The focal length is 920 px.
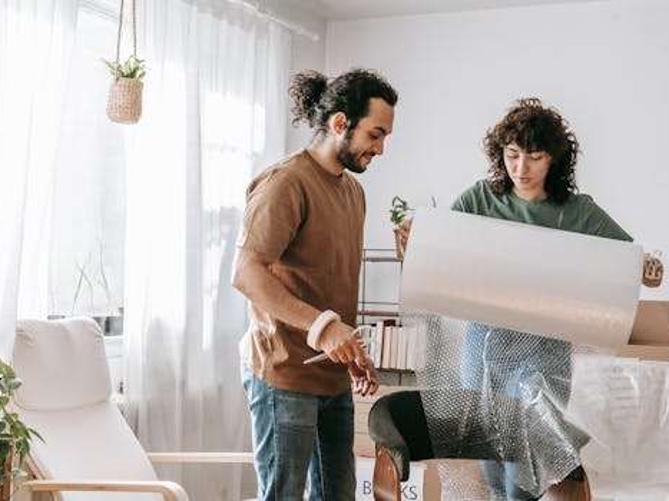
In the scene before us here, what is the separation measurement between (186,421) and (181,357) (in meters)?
0.26

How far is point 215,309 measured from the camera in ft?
11.8

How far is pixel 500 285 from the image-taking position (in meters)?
1.86

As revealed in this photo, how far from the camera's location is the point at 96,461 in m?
2.51

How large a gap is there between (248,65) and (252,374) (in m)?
2.14

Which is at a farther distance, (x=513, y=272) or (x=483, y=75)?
(x=483, y=75)

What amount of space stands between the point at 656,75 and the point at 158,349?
8.08 ft

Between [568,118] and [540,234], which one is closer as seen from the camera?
[540,234]

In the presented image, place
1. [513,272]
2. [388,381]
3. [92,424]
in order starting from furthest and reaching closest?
[388,381]
[92,424]
[513,272]

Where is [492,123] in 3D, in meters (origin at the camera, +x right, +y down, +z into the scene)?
(0.74, -0.60, 4.36)

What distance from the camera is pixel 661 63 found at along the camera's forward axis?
4.07 meters

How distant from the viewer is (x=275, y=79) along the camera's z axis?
4.03 meters

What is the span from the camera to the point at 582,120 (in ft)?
13.7

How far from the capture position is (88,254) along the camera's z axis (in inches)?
125

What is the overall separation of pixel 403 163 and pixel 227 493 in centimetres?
178

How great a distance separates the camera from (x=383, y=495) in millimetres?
2003

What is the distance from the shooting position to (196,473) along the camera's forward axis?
3524mm

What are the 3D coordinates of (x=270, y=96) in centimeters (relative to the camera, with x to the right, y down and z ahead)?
(-28, -67, 401)

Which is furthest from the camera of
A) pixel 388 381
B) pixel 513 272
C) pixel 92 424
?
pixel 388 381

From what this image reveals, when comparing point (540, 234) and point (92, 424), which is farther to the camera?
point (92, 424)

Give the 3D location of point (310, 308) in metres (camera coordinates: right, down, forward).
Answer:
(-0.05, 0.11, 1.75)

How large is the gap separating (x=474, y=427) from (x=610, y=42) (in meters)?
2.57

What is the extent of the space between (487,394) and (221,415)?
1.75 meters
